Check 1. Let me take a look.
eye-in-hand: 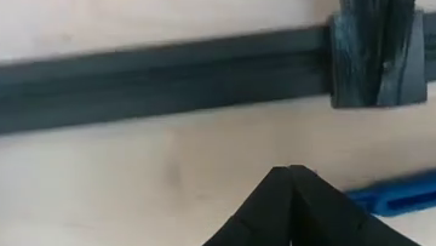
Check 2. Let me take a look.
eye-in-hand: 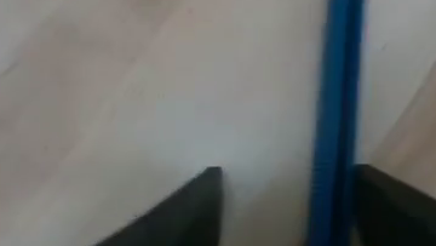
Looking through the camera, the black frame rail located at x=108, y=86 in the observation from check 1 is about 116 millimeters away.
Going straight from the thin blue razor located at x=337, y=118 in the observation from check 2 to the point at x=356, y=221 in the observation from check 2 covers 27 millimeters.
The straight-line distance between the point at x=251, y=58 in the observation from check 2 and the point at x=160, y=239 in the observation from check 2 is 61 millimeters.
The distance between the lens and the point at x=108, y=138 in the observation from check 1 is 132 millimeters.
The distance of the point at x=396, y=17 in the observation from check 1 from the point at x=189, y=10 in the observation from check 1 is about 63 millimeters.
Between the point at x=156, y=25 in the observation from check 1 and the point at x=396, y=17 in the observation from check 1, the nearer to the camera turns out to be the point at x=396, y=17 in the observation from check 1.
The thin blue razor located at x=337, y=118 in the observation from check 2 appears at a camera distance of 100 millimeters.
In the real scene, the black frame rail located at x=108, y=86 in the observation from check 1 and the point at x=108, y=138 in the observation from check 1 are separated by 23 millimeters, point to point.
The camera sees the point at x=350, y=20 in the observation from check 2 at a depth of 102 millimeters.
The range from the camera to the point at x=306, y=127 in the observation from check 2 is 106 millimeters.
